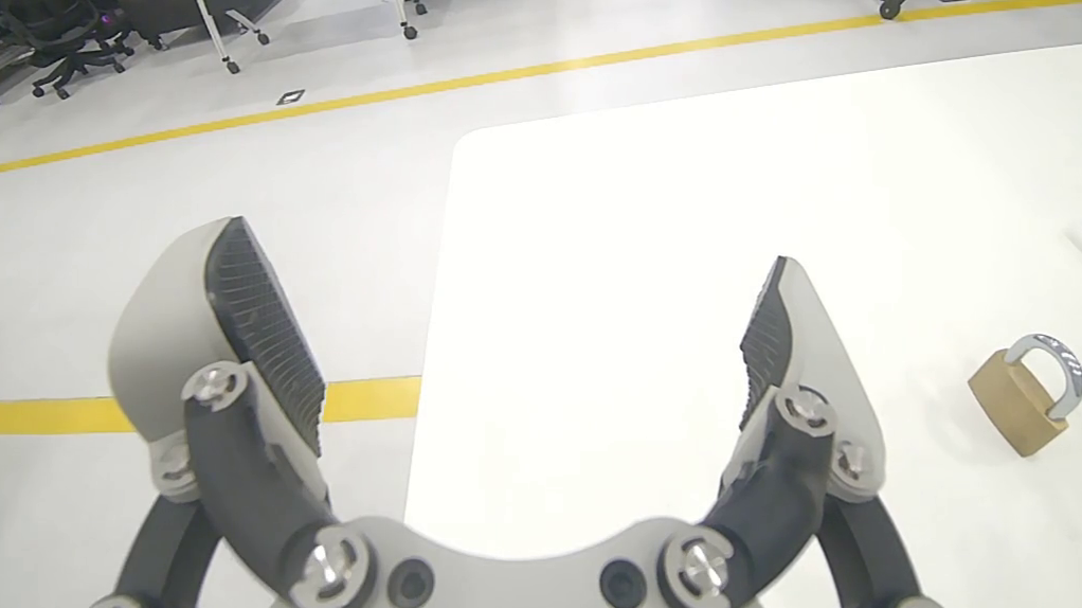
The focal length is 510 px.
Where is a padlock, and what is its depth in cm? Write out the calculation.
Location: (1014, 399)
Edges: (1005, 351), (1064, 430)
Span in the image = sqrt((1064 - 1005)^2 + (430 - 351)^2) = 99 px
True span ≈ 4.3 cm
Distance = focal length * true span / span in the image = 510 * 4.3 / 99 = 22.2 cm
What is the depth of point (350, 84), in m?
2.42
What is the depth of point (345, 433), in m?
1.10
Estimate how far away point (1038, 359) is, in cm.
27.3
